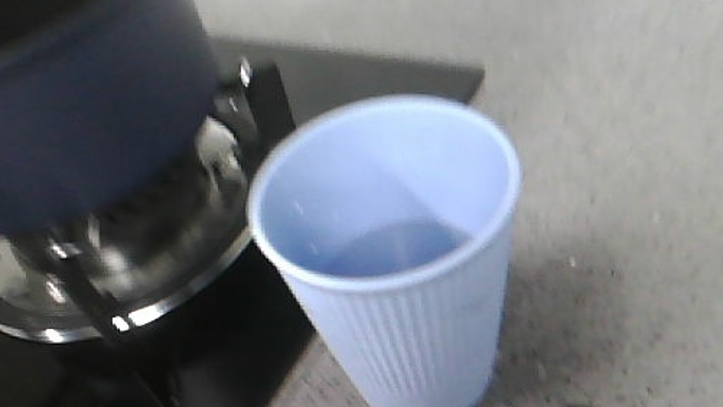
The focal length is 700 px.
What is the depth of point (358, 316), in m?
0.203
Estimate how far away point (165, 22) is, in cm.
28.1
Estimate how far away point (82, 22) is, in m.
0.246
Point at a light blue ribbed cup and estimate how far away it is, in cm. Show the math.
Position in the image: (381, 208)
Opposite edges: (356, 386), (398, 96)
Span in pixels = sqrt((398 - 356)^2 + (386 - 96)^2) = 293 px
Real span: about 10.4 cm
Depth = focal length * real span / span in pixels = 700 * 10.4 / 293 = 24.8 cm
